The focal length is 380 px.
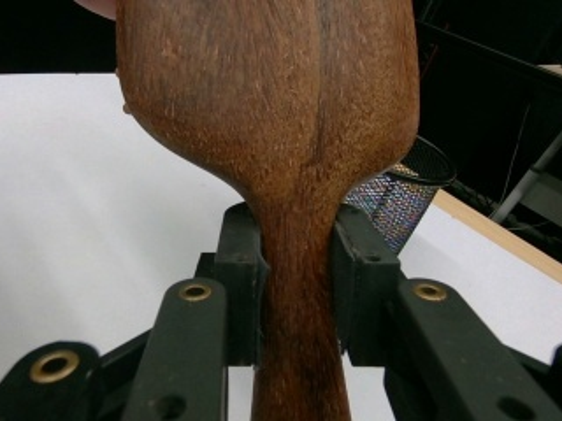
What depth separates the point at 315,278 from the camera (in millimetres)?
85

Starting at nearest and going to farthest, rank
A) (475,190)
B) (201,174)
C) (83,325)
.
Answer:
(83,325)
(201,174)
(475,190)

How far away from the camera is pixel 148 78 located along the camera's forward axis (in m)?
0.07

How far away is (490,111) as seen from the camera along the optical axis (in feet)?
4.86

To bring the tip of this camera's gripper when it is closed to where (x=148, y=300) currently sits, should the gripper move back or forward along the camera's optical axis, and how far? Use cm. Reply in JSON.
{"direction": "forward", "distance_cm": 11.2}

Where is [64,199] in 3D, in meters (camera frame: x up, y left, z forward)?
(0.008, 0.160, 0.272)

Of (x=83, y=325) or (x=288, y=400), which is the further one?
(x=83, y=325)

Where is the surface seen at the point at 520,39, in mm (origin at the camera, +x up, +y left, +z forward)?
(588, -819, 1349)

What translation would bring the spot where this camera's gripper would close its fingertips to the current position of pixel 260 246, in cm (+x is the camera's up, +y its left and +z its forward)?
(-0.2, 0.7, -2.8)

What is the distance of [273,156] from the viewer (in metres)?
0.08

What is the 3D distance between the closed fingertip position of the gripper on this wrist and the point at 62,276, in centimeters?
17.5

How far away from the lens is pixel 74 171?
0.988 ft

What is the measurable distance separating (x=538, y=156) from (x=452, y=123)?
369mm

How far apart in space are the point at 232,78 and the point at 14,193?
260 millimetres

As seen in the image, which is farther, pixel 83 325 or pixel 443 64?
pixel 443 64

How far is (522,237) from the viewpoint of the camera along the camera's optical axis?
1.80 meters

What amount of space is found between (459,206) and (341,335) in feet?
1.51

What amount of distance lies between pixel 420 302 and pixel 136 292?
0.648 ft

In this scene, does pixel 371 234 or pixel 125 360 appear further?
pixel 371 234

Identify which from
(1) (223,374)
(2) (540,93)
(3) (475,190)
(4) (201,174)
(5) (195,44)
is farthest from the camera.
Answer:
(3) (475,190)

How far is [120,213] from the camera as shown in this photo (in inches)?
10.94

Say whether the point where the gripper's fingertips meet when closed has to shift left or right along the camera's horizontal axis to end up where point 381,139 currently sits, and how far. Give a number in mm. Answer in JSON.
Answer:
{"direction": "right", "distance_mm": 19}

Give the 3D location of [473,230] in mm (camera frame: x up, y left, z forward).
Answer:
(-21, -200, 410)

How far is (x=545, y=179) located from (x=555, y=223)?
276 millimetres

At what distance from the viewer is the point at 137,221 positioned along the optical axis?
27.7 cm

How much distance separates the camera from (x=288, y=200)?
8.1 centimetres
